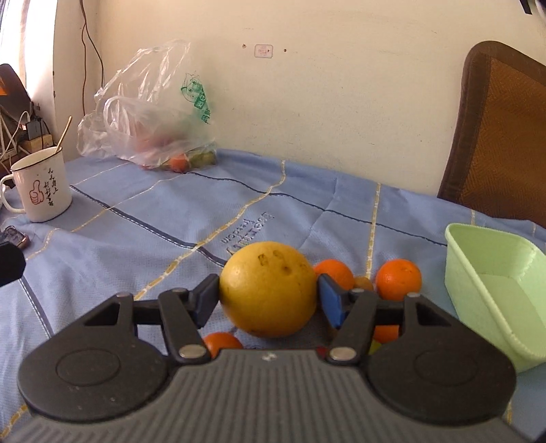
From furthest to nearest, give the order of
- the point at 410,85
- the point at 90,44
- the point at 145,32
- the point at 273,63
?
the point at 90,44 > the point at 145,32 > the point at 273,63 > the point at 410,85

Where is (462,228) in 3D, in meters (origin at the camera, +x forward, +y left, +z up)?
(0.209, -0.204, -0.009)

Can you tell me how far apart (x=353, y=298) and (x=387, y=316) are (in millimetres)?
17

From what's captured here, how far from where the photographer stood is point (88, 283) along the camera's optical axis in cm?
18.4

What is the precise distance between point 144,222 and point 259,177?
0.672 ft

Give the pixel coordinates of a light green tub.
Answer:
[478, 273]

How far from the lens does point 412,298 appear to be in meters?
0.081

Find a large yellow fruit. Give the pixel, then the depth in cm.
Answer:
(268, 290), 11.8 cm

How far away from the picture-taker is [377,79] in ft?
1.017

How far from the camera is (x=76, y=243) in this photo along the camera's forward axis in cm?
21.3

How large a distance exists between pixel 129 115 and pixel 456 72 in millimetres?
518

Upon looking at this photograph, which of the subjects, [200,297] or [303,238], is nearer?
[200,297]

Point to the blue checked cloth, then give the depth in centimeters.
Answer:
(154, 239), 24.8 centimeters

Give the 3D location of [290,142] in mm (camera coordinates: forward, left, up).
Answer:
(424, -39, 133)

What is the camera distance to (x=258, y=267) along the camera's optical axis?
125mm

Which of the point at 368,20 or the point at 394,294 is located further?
the point at 368,20

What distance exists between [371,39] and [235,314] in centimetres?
39.0

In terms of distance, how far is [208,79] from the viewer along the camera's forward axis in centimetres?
42.7

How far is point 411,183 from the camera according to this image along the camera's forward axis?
36.0 cm

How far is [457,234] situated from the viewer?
0.690 feet
